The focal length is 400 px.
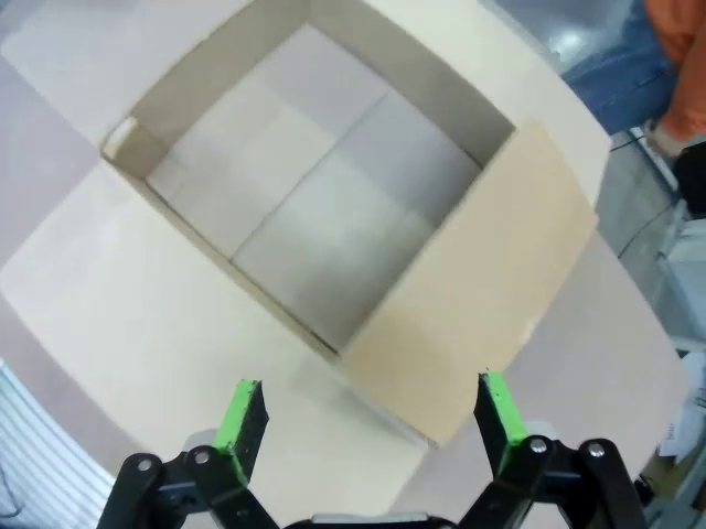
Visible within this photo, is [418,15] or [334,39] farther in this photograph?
[334,39]

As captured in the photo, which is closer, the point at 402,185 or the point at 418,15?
the point at 418,15

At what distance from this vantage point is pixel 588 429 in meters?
0.43

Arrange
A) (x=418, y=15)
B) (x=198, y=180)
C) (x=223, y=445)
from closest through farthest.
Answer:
(x=223, y=445) → (x=418, y=15) → (x=198, y=180)

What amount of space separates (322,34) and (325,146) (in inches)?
5.43

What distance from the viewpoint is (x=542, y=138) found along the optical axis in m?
0.27

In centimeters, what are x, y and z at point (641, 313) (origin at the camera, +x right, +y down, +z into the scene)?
(39.1, 5.2, 44.2)

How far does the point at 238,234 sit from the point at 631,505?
0.36 meters

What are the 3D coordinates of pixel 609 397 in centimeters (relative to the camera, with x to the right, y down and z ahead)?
(33.7, 16.1, 43.4)

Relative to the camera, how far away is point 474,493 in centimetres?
40.8

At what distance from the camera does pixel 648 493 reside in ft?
4.08

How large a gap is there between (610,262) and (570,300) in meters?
0.08

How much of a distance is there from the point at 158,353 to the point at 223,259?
0.385 ft

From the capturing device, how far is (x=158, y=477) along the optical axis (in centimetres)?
8.4

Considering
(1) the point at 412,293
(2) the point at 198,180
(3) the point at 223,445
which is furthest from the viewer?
(2) the point at 198,180

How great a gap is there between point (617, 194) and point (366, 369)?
163.7cm

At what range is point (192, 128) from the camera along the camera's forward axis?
365 mm

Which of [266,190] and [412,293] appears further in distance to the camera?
[266,190]

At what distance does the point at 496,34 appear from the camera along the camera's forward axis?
334 millimetres

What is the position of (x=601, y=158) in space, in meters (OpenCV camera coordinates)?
(0.258, -0.122, 0.347)

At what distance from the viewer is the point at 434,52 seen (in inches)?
11.88

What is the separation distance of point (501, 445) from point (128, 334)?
244mm

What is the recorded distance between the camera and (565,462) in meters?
0.09
